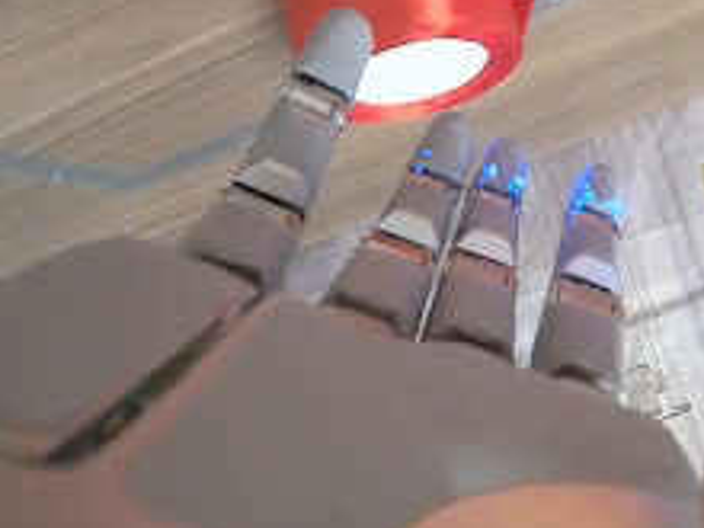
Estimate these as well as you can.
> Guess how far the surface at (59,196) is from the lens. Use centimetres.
Roughly 50.5 centimetres from the viewpoint.
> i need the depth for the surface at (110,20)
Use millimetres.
316 millimetres, roughly.
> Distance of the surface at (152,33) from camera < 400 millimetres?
Yes.
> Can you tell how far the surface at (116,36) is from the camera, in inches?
That's 12.9 inches.
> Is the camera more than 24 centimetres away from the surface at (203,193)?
Yes.
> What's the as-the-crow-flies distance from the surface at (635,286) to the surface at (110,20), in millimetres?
389 millimetres or so.
